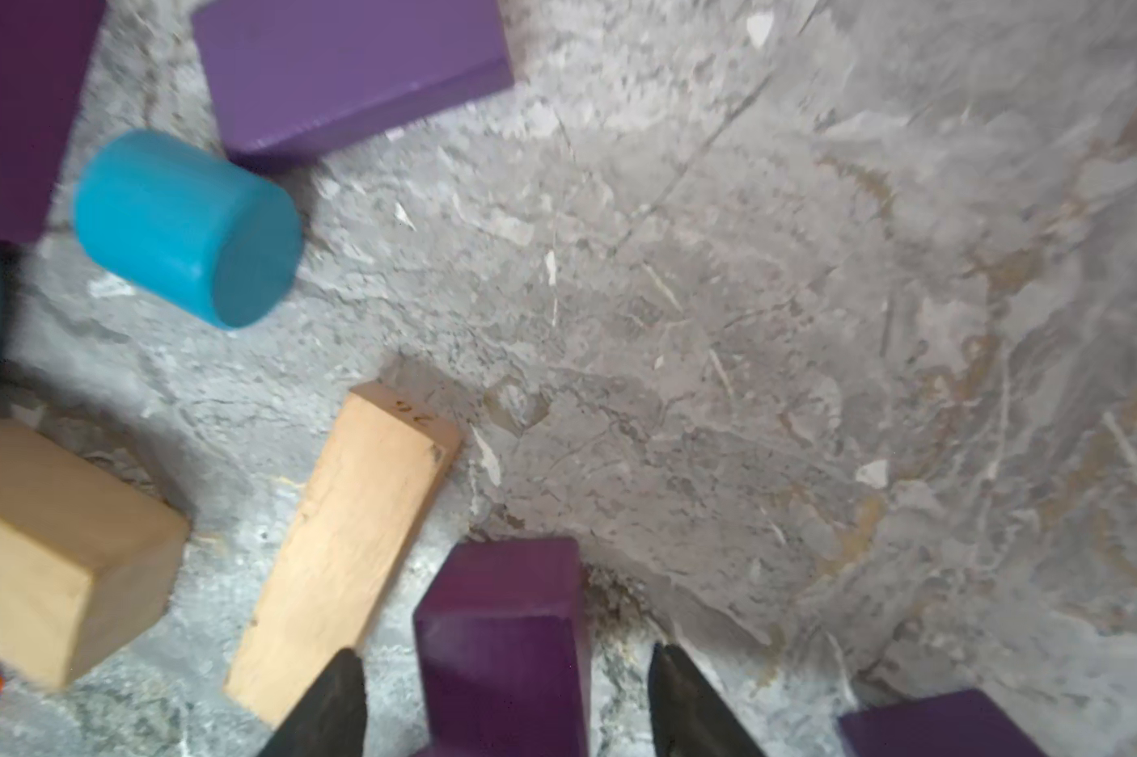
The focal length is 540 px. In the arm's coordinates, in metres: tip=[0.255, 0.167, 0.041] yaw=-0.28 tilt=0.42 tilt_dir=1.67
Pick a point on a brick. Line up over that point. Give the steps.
Brick: at (499, 611)
Going straight down, the gripper lands at: (518, 673)
Error right in the image ≈ -0.003 m
Error up in the image ≈ 0.011 m
Image right, in the arm's axes = (cos(yaw), sin(yaw)) = (cos(-0.28), sin(-0.28)) = (0.961, -0.276)
Image up, in the arm's axes = (-sin(yaw), cos(yaw)) = (0.276, 0.961)
Move = error right · image right + error up · image up = -0.003 · (0.961, -0.276) + 0.011 · (0.276, 0.961) = (0.000, 0.011) m
Goal = tip + move = (0.255, 0.167) + (0.000, 0.011) = (0.255, 0.178) m
Distance to move = √(0.000² + 0.011²) = 0.011 m
Lined up already (within 0.02 m)? 0.011 < 0.02, so yes
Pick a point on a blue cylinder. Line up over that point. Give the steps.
Blue cylinder: at (186, 224)
Going straight down, the gripper lands at: (518, 673)
Error right in the image ≈ -0.061 m
Error up in the image ≈ 0.075 m
Image right, in the arm's axes = (cos(yaw), sin(yaw)) = (cos(-0.28), sin(-0.28)) = (0.961, -0.276)
Image up, in the arm's axes = (-sin(yaw), cos(yaw)) = (0.276, 0.961)
Move = error right · image right + error up · image up = -0.061 · (0.961, -0.276) + 0.075 · (0.276, 0.961) = (-0.038, 0.089) m
Goal = tip + move = (0.255, 0.167) + (-0.038, 0.089) = (0.217, 0.256) m
Distance to move = √((-0.038)² + 0.089²) = 0.097 m
Lined up already (within 0.02 m)? 0.097 ≥ 0.02, so no
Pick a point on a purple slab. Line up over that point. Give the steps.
Purple slab: at (359, 43)
Going straight down, the gripper lands at: (518, 673)
Error right in the image ≈ -0.033 m
Error up in the image ≈ 0.108 m
Image right, in the arm's axes = (cos(yaw), sin(yaw)) = (cos(-0.28), sin(-0.28)) = (0.961, -0.276)
Image up, in the arm's axes = (-sin(yaw), cos(yaw)) = (0.276, 0.961)
Move = error right · image right + error up · image up = -0.033 · (0.961, -0.276) + 0.108 · (0.276, 0.961) = (-0.002, 0.113) m
Goal = tip + move = (0.255, 0.167) + (-0.002, 0.113) = (0.253, 0.280) m
Distance to move = √((-0.002)² + 0.113²) = 0.113 m
Lined up already (within 0.02 m)? 0.113 ≥ 0.02, so no
